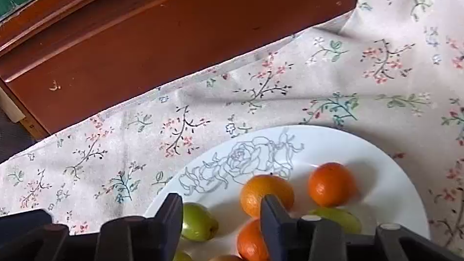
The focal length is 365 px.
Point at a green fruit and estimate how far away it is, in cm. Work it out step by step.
Pixel: (198, 220)
Edges: (199, 242), (201, 206)
Span in pixels = sqrt((201 - 199)^2 + (242 - 206)^2) = 36 px
Physical span: about 2.5 cm
Depth = focal length * physical span / span in pixels = 365 * 2.5 / 36 = 25.3 cm
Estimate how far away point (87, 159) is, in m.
0.385
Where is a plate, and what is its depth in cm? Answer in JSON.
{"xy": [393, 175], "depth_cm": 21.4}
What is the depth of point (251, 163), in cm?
27.8
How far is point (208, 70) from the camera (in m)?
0.380
